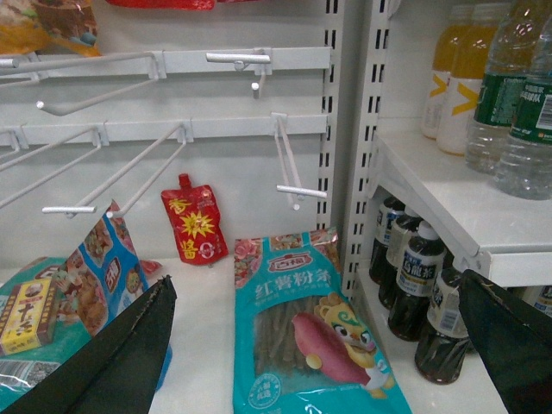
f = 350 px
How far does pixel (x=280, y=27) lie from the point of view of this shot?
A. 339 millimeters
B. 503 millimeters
B.
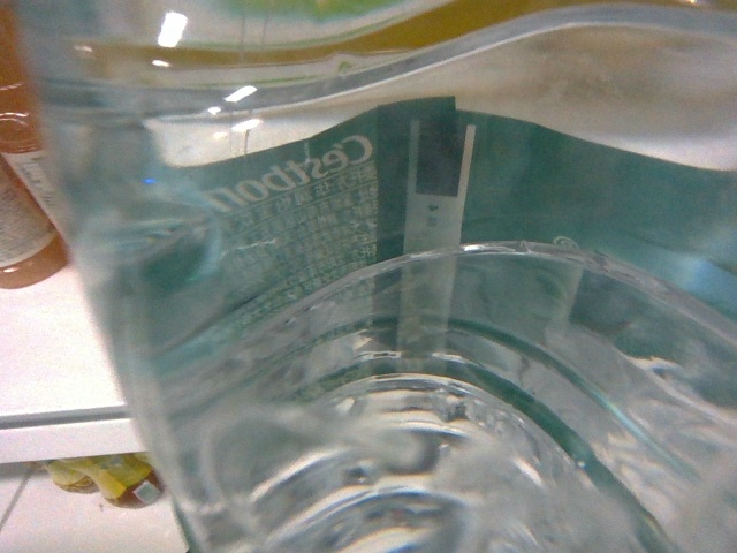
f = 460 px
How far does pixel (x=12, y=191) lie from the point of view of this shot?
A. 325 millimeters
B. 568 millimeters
A.
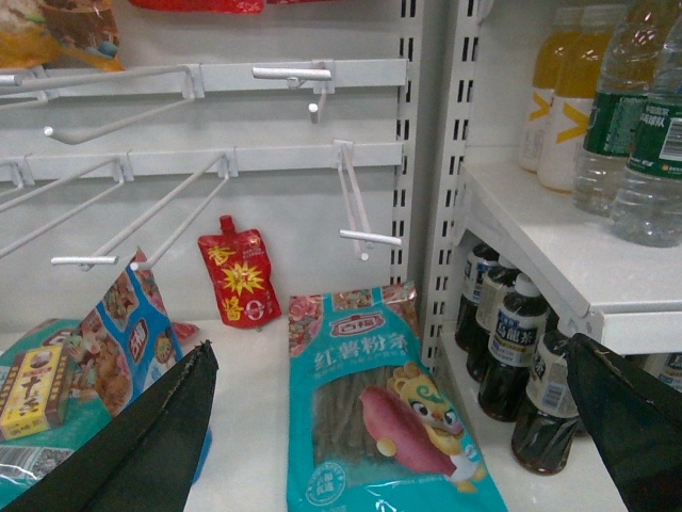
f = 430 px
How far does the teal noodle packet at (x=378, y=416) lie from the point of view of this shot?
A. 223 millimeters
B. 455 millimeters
B.
